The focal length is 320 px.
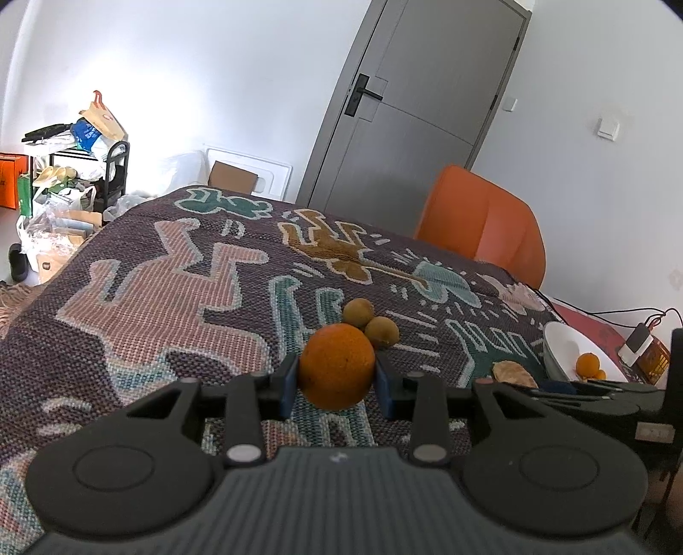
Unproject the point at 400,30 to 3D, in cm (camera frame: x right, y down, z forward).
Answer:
(31.9, -130.4, 121.3)

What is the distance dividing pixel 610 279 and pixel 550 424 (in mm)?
1124

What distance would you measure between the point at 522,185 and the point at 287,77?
125.2 centimetres

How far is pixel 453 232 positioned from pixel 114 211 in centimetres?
145.5

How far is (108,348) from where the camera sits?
0.157 meters

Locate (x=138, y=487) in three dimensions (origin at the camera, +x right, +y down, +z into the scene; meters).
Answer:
(-0.037, 0.038, 0.042)

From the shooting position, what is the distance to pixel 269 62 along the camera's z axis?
125.7 cm

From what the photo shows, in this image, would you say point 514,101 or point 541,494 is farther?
point 514,101

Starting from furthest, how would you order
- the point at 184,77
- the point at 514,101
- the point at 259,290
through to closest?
the point at 514,101 > the point at 184,77 > the point at 259,290

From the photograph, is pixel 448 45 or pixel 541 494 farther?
pixel 448 45

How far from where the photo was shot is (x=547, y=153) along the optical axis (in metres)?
1.114

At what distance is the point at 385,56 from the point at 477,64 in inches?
21.56

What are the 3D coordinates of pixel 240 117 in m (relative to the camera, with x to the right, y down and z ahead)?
(-0.489, -0.849, 1.391)

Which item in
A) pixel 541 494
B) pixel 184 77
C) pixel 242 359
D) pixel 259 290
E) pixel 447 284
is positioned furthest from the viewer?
pixel 184 77

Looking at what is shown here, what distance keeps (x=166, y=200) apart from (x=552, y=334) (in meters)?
0.532

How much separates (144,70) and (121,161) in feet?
1.695

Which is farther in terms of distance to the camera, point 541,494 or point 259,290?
point 259,290

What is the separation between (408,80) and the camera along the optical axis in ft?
4.520

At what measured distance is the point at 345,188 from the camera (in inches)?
65.81

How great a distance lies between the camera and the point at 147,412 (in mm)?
73

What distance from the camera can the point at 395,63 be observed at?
4.329ft

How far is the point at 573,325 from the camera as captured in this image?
54.4cm

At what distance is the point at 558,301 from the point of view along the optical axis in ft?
2.201
